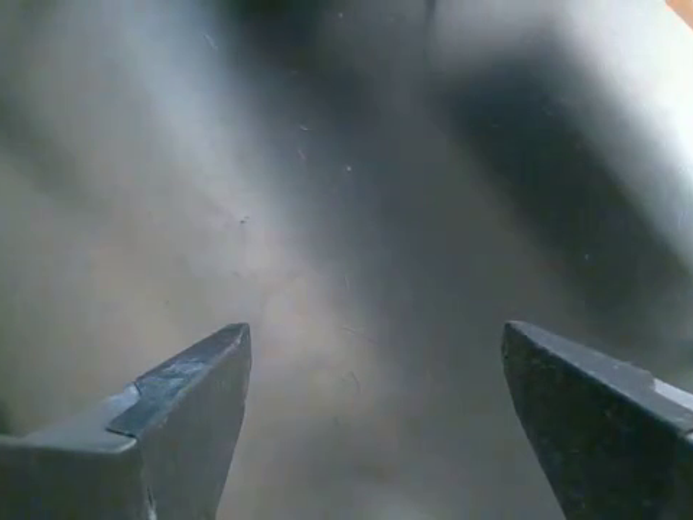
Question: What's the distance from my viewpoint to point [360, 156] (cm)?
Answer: 38.4 cm.

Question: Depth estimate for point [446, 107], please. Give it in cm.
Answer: 40.0 cm.

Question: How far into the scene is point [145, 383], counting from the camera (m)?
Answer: 0.073 m.

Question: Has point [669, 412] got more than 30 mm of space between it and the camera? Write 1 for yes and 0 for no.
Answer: 1

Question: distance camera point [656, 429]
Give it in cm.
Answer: 6.3 cm.

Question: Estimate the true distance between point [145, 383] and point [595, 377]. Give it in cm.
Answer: 7.2 cm.

